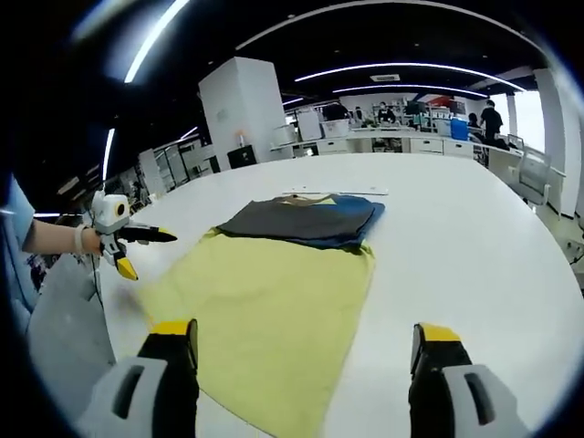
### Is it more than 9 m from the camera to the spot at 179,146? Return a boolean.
false

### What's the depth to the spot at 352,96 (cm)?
approx. 469.9 cm

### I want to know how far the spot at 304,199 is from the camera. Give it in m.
approx. 0.451 m

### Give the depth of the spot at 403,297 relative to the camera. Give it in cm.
approx. 18.0 cm

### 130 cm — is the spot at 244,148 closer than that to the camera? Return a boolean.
false

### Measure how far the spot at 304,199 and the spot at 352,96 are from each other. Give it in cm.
approx. 612.9 cm

